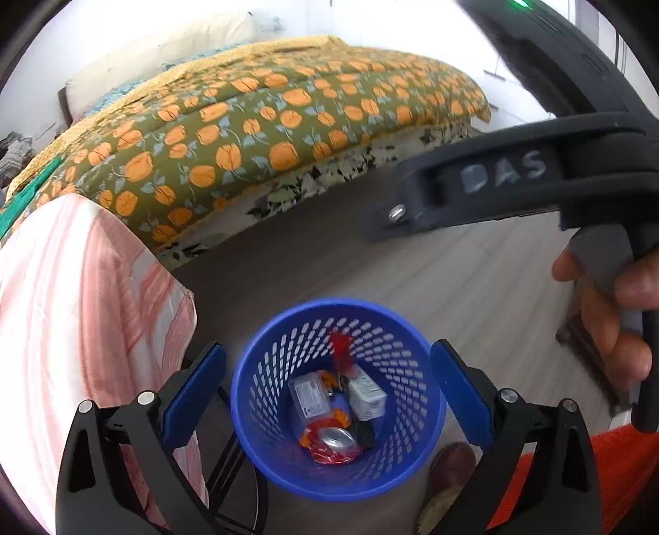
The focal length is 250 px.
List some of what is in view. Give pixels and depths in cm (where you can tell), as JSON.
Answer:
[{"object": "clear plastic box", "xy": [309, 398]}, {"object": "crushed red cola can", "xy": [336, 440], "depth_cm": 36.4}, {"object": "blue mesh waste basket", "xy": [415, 362]}, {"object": "orange-striped cloth", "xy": [73, 312]}, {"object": "orange-patterned cover", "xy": [267, 124], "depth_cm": 35.6}, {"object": "red wrapper", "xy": [340, 345], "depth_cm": 42.1}]

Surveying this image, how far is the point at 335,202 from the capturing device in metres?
0.835

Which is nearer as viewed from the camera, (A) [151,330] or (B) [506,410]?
(B) [506,410]

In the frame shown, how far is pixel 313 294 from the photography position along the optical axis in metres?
0.632

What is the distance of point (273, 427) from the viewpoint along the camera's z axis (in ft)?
1.132

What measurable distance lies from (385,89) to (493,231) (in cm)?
63.1

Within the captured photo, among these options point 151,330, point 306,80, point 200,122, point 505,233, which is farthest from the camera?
point 505,233

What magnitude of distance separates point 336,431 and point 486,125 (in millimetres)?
1758

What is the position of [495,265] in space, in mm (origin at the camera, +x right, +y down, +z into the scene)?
(534, -32, 684)

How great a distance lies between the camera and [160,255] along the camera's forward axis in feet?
1.447

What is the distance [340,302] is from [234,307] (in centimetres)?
38.1

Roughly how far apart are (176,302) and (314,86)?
1.530 feet

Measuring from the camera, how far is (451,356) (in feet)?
0.301

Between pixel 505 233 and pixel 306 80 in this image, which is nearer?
pixel 306 80

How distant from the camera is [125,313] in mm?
130

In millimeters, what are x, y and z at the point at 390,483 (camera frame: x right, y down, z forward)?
(64, 219, 192)

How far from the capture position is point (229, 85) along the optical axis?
343 millimetres

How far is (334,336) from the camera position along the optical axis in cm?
40.0
